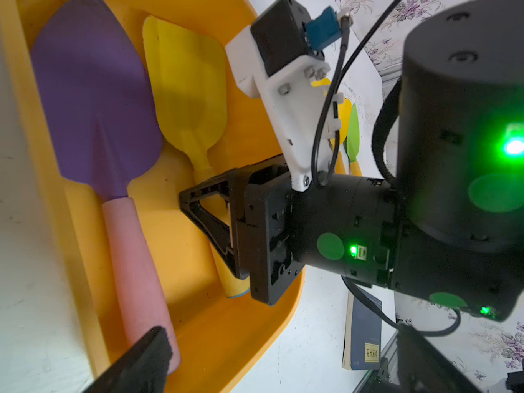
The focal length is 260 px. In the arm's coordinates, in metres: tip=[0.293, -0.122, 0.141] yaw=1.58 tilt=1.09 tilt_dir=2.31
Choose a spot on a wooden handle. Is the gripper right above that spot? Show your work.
Wooden handle: at (142, 304)
Spot straight below the gripper: (140, 300)
Error right in the picture ≈ 0.002 m
Error up in the picture ≈ -0.002 m
Picture right, in the arm's axes = (cos(yaw), sin(yaw)) = (cos(1.58), sin(1.58)) = (-0.009, 1.000)
Picture up, in the arm's axes = (-sin(yaw), cos(yaw)) = (-1.000, -0.009)
Move = error right * picture right + error up * picture up = 0.002 * (-0.009, 1.000) + (-0.002) * (-1.000, -0.009) = (0.002, 0.002) m
Target = tip + move = (0.293, -0.122) + (0.002, 0.002) = (0.295, -0.120) m
Distance to move = sqrt(0.002^2 + 0.002^2) = 0.003 m
Lined up (within 0.02 m)? 0.003 < 0.02, so yes
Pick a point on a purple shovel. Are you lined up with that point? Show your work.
Purple shovel: at (89, 68)
Spot straight below the gripper: (140, 300)
Error right in the picture ≈ -0.036 m
Error up in the picture ≈ 0.131 m
Picture right, in the arm's axes = (cos(yaw), sin(yaw)) = (cos(1.58), sin(1.58)) = (-0.009, 1.000)
Picture up, in the arm's axes = (-sin(yaw), cos(yaw)) = (-1.000, -0.009)
Move = error right * picture right + error up * picture up = -0.036 * (-0.009, 1.000) + 0.131 * (-1.000, -0.009) = (-0.131, -0.037) m
Target = tip + move = (0.293, -0.122) + (-0.131, -0.037) = (0.162, -0.159) m
Distance to move = sqrt((-0.131)^2 + (-0.037)^2) = 0.136 m
Lined up (within 0.02 m)? 0.136 >= 0.02, so no
